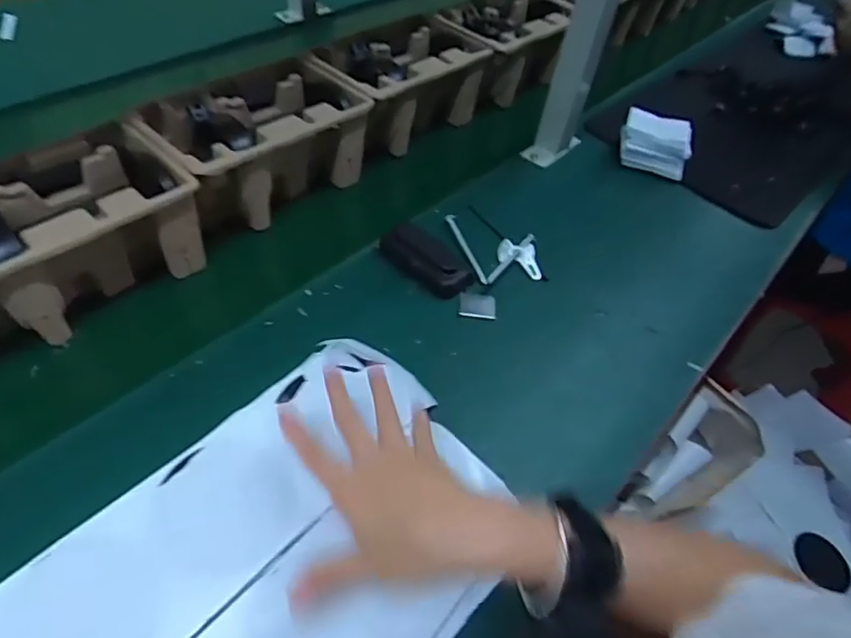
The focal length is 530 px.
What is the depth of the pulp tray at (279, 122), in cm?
61.0
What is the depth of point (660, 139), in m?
0.723
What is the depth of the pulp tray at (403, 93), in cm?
73.0
